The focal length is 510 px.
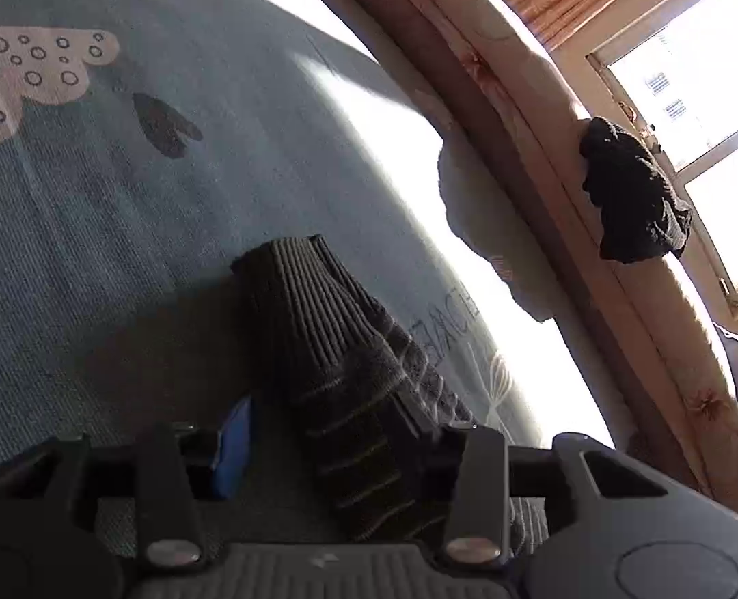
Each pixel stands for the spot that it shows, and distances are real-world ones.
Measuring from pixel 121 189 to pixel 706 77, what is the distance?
101.02 inches

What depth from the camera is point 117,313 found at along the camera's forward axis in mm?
148

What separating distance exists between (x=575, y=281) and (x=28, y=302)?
744 millimetres

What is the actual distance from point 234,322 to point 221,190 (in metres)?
0.068

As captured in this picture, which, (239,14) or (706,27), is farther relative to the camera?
(706,27)

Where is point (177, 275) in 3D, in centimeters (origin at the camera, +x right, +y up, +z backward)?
(-6.9, 0.8, -17.5)

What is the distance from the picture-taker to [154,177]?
188mm

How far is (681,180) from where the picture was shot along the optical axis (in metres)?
2.015

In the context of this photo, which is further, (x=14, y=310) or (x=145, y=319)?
(x=145, y=319)

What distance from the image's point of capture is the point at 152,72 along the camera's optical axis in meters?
0.217

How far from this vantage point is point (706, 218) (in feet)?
6.654

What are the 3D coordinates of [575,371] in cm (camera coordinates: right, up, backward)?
(24.4, -8.5, -56.0)

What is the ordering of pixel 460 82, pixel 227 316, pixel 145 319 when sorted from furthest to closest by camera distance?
1. pixel 460 82
2. pixel 227 316
3. pixel 145 319

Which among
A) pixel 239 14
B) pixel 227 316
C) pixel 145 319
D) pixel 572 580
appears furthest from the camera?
pixel 239 14

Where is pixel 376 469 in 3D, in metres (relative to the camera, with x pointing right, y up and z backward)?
(0.003, -0.056, -0.160)

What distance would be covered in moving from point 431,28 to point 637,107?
5.890ft

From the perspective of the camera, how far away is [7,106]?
14.3 cm

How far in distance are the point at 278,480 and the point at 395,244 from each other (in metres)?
0.196

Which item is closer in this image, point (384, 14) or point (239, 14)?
point (239, 14)

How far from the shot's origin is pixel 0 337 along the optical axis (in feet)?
0.368

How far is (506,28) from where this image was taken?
66.6 cm

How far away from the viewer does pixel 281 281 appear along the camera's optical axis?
6.95 inches

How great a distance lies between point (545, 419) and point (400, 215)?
20.9 centimetres
